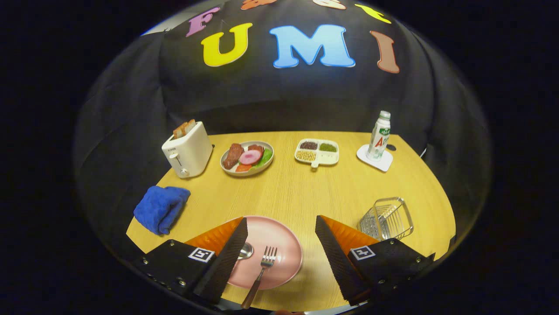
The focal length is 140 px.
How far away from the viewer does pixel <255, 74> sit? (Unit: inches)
21.0 in
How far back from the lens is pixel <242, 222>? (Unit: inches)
5.1 in
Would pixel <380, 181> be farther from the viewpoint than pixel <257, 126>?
nope
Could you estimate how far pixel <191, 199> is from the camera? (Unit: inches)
14.7 in
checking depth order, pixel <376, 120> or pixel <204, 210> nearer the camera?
pixel <204, 210>
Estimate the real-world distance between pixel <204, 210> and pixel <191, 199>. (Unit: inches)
3.2 in
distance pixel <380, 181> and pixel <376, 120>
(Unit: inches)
16.9 in
